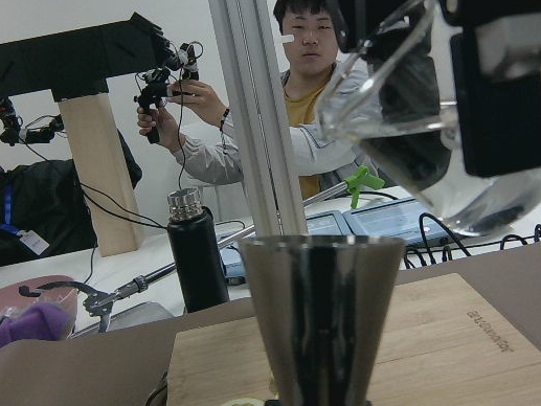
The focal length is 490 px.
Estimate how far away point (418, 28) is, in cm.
15.0
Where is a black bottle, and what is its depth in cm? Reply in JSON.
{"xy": [195, 249], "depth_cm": 73.1}
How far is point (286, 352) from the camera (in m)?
0.119
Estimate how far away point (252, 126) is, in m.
0.551
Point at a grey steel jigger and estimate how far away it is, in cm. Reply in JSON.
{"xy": [320, 289], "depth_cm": 11.4}
